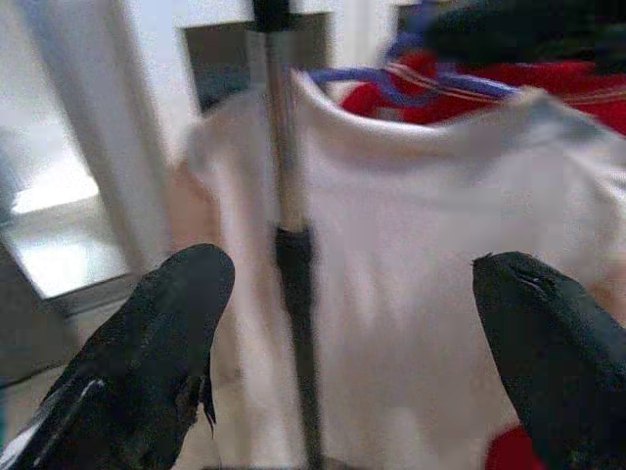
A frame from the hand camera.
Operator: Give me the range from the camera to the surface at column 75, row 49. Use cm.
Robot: 84.8 centimeters
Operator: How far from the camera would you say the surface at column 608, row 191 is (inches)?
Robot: 9.7 inches
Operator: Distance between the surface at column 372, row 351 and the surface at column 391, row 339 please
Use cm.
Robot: 2.6 centimeters
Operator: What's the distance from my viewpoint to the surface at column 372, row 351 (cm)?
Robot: 39.2 centimeters
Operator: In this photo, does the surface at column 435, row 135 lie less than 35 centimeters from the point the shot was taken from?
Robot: Yes
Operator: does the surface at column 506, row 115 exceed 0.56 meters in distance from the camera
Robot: No
